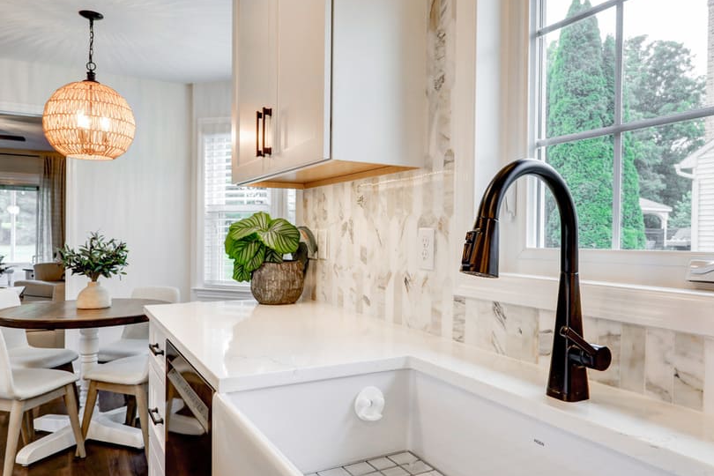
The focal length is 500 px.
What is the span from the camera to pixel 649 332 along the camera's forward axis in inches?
33.3

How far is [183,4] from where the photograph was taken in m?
2.92

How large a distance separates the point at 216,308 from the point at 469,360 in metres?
1.08

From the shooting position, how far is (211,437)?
103cm

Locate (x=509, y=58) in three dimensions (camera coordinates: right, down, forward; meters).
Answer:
(0.40, -0.47, 1.28)

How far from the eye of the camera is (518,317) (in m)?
1.11

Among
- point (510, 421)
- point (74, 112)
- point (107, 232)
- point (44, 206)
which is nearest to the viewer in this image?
point (510, 421)

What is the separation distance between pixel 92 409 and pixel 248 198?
2.14m

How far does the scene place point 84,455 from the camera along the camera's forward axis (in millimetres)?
2588

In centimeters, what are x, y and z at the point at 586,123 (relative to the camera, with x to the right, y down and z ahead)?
(53, -26, 113)

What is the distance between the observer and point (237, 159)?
2.07 m

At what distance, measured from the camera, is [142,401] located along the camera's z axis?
2.57 metres

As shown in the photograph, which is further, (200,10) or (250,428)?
(200,10)

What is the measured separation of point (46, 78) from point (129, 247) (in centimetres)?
147

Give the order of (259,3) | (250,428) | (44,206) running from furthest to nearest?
(44,206) > (259,3) > (250,428)

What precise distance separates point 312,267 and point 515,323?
1189 millimetres

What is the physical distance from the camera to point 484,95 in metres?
1.26

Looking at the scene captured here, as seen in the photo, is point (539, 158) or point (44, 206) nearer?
point (539, 158)

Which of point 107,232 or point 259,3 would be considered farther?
point 107,232

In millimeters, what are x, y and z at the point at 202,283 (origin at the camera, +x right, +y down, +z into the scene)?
(-1381, 406, 4465)

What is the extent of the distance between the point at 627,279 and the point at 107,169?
4.26 meters

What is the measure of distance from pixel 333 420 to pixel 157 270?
3.81 m

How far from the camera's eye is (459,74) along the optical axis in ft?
4.28
